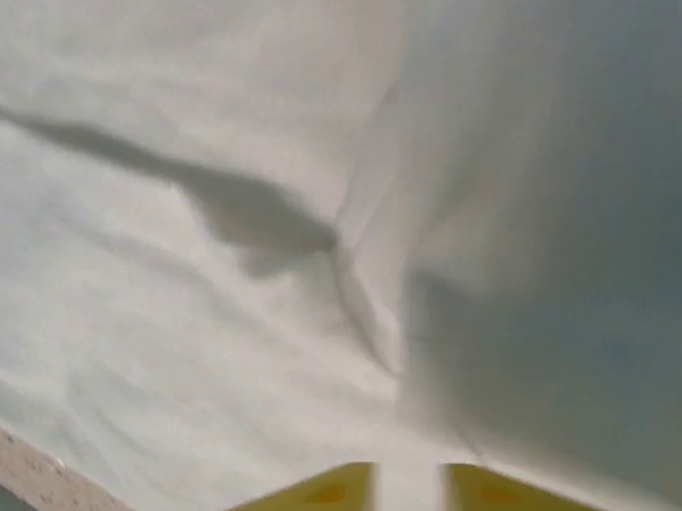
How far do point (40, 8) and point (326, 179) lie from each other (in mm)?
75

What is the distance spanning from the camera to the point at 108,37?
0.437ft

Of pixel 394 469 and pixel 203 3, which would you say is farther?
pixel 394 469

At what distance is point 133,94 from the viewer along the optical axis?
13.6 centimetres

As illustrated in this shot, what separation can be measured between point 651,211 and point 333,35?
6.1 cm

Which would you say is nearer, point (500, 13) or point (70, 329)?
point (500, 13)

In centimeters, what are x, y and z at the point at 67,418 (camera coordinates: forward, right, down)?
(21.1, -8.9, 5.4)

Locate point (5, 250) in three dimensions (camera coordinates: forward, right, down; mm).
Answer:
(186, -95, -1)

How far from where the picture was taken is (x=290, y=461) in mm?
163

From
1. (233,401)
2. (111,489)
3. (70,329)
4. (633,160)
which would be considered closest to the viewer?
(633,160)

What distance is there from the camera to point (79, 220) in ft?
0.537

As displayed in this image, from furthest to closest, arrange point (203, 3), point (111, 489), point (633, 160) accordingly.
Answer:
point (111, 489) > point (203, 3) > point (633, 160)

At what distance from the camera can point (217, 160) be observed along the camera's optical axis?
0.133 meters

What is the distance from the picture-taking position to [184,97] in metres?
0.130

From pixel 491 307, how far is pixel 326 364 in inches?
1.74

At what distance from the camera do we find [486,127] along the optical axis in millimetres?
101

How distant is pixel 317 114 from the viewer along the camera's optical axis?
0.380 feet

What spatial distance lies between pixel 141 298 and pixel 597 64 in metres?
0.123

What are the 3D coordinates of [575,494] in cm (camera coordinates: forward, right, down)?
(12.2, 4.8, 4.9)

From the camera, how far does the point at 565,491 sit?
0.405 ft

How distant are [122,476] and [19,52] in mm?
134
